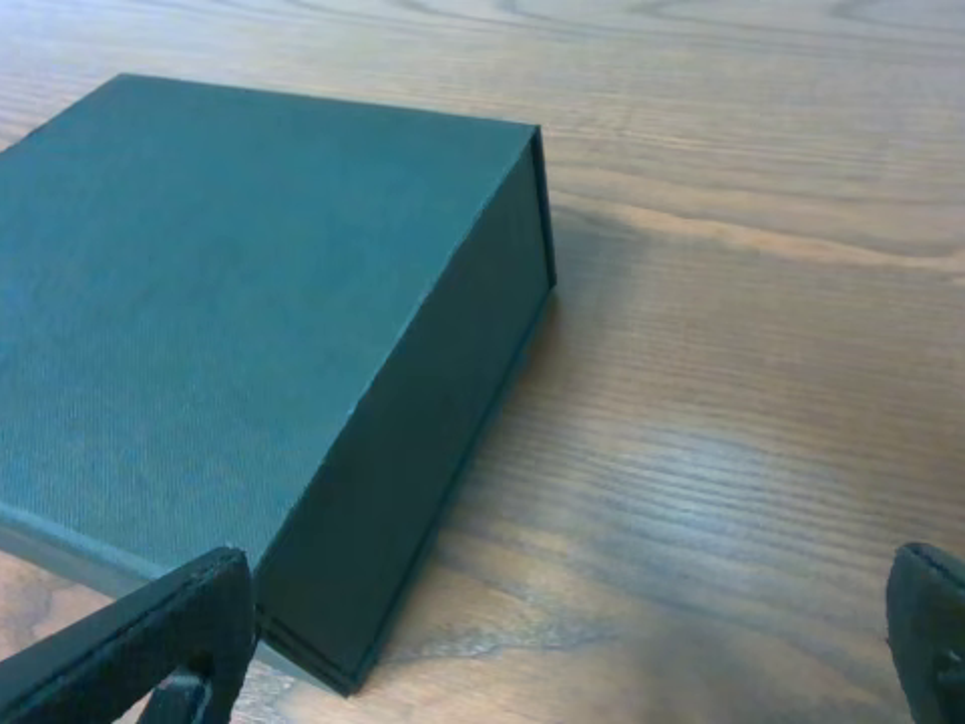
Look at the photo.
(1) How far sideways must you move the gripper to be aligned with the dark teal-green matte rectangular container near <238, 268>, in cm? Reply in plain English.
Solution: The off-center distance of the dark teal-green matte rectangular container near <238, 268> from the gripper centerline is 9.8 cm to the left.
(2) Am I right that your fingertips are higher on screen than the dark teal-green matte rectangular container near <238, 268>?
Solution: No.
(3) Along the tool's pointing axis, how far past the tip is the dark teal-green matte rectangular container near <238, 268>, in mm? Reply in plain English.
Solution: In the pointing direction, the distance still to close between the jaws and the dark teal-green matte rectangular container near <238, 268> is 118 mm.
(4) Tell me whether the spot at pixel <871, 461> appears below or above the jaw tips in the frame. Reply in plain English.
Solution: The spot at pixel <871, 461> appears above the jaw tips in the frame.
